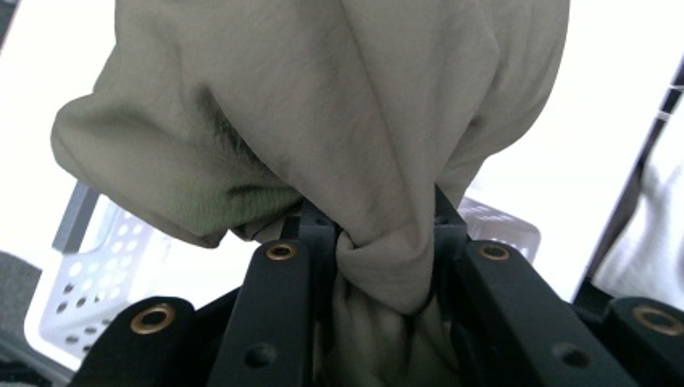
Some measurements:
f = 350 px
> Is the point at column 358, row 149 or the point at column 549, row 260 the nearer one?
The point at column 358, row 149
> how far between the basket located at column 104, row 274 and the point at column 491, row 186
A rough figure will do.
314 mm
> For this image, determine the depth of the basket located at column 104, row 274. A rough figure will do.
268 mm
> How far do you reckon the point at column 358, row 149 is from the point at column 425, row 174? A rough figure will do.
15 mm
> the depth at the point at column 365, row 199? A rough figure will do.
79 mm
> In terms of distance from the camera, does the point at column 647, row 29 exceed the point at column 676, row 173? Answer yes or no.
No
